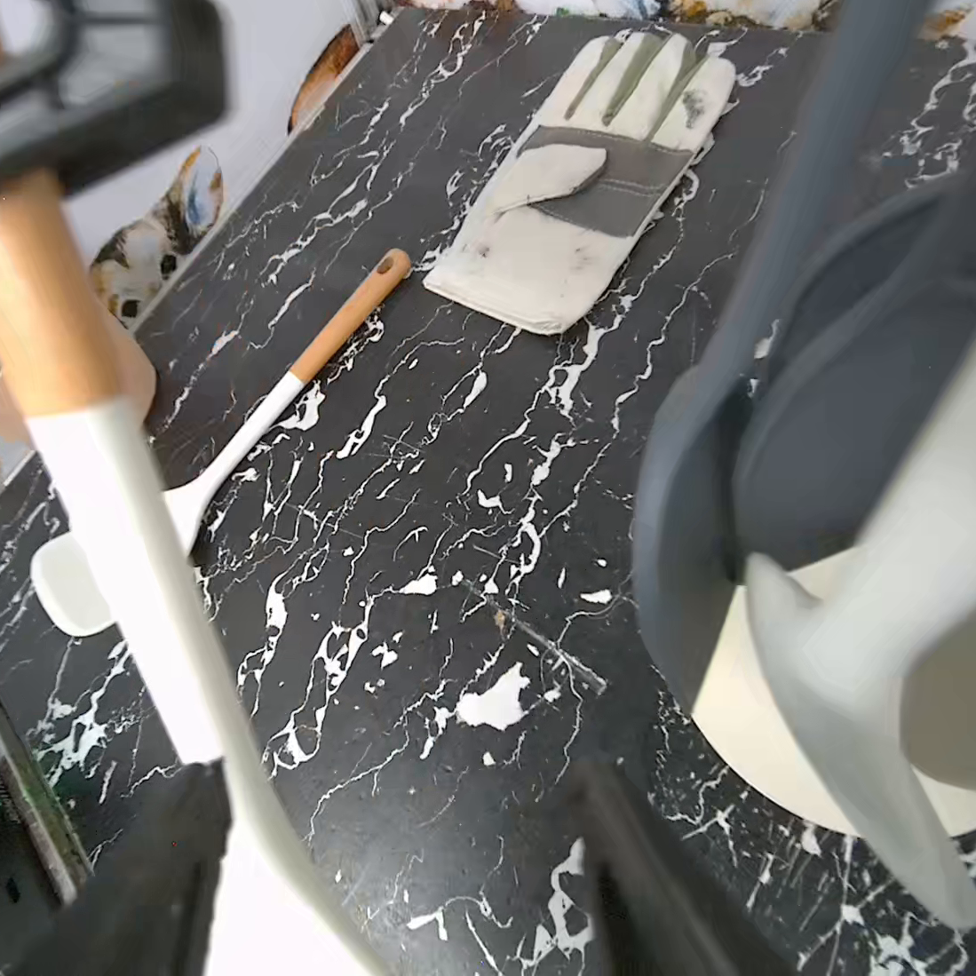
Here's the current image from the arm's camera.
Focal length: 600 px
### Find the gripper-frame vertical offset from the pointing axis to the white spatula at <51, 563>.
0.161 m down

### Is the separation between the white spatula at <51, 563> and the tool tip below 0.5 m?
yes

